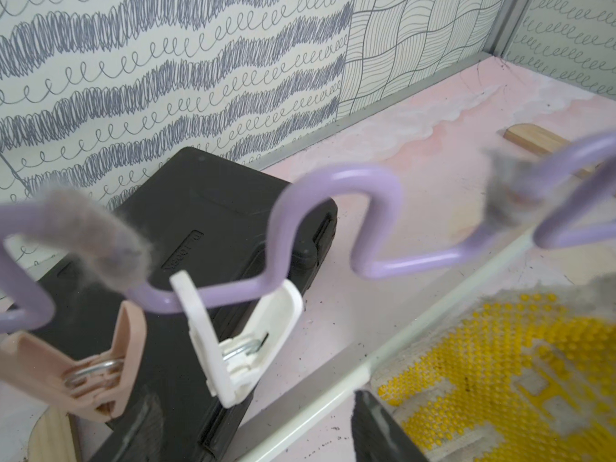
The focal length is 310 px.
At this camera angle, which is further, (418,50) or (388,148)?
(418,50)

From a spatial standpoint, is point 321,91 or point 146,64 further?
point 321,91

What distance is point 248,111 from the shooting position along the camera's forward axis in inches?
15.03

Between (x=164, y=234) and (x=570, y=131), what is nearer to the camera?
(x=164, y=234)

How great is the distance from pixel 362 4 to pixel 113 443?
475 mm

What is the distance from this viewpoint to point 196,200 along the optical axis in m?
0.273

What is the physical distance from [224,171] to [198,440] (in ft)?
0.716

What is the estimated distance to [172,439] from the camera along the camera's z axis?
161 millimetres

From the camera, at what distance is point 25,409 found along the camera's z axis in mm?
209

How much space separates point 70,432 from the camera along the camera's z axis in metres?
0.195

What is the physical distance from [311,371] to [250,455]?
0.077m

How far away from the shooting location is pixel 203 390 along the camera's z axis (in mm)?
178

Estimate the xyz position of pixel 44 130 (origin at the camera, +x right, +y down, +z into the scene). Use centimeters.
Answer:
(-23.9, -8.6, 24.2)

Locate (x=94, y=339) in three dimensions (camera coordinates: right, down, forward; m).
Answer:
(-0.147, 0.071, 0.188)

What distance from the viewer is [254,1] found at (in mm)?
309

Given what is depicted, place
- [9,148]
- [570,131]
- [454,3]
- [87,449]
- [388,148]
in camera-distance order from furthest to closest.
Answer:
1. [454,3]
2. [570,131]
3. [388,148]
4. [9,148]
5. [87,449]

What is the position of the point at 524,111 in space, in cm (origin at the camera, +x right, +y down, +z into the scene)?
(30.7, -16.2, 51.0)

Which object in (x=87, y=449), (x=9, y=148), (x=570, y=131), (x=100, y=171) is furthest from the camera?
(x=570, y=131)

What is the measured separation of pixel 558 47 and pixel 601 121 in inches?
8.11

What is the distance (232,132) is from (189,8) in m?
0.135

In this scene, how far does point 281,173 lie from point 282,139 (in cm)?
7.4

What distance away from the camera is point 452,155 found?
439mm

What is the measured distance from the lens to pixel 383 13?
1.447 feet
